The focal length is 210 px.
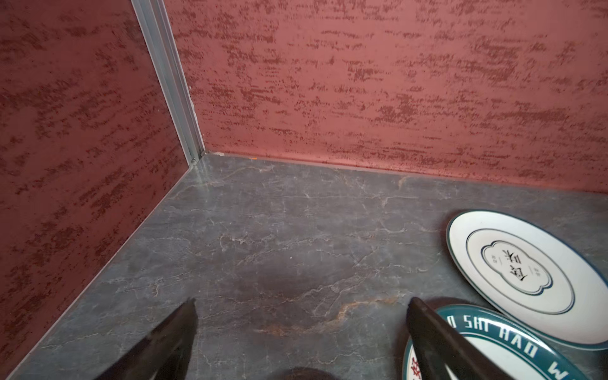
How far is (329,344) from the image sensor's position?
0.23 meters

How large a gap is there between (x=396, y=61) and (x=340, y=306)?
0.36 meters

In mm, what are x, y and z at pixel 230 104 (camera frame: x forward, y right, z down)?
(450, -150, -165)

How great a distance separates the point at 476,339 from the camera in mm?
229

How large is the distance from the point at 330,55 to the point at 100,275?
454 mm

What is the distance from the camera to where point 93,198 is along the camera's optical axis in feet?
0.99

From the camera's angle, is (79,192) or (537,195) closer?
(79,192)

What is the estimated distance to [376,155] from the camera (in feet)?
1.55

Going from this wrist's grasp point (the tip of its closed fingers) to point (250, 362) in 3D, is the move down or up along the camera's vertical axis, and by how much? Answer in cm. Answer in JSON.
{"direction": "down", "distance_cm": 11.2}

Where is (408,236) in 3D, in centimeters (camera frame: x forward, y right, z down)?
(33.2, 16.7, 7.0)

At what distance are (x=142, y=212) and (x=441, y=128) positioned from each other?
22.89 inches

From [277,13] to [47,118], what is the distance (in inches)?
13.02

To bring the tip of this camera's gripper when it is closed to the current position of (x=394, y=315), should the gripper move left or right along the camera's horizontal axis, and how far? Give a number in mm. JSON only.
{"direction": "right", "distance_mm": 109}

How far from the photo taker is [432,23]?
0.32 metres

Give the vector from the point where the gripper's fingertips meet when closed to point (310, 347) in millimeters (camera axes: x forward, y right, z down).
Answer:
(130, 10, 105)

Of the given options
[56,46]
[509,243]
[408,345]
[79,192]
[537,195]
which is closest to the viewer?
[408,345]

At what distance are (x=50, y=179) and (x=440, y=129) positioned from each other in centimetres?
59.8

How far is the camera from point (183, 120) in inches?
17.60

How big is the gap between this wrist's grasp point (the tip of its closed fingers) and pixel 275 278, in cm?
19.6

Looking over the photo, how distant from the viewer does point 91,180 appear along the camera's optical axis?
300mm

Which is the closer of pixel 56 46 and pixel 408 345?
pixel 408 345

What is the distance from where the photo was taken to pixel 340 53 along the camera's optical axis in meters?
0.36

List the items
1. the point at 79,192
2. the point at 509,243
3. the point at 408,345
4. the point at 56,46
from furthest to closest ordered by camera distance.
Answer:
the point at 509,243 > the point at 79,192 > the point at 56,46 > the point at 408,345

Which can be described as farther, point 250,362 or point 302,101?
point 302,101

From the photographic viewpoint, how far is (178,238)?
0.32m

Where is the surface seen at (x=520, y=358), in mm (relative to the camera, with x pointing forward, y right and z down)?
(218, 224, 163)

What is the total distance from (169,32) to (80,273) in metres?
0.38
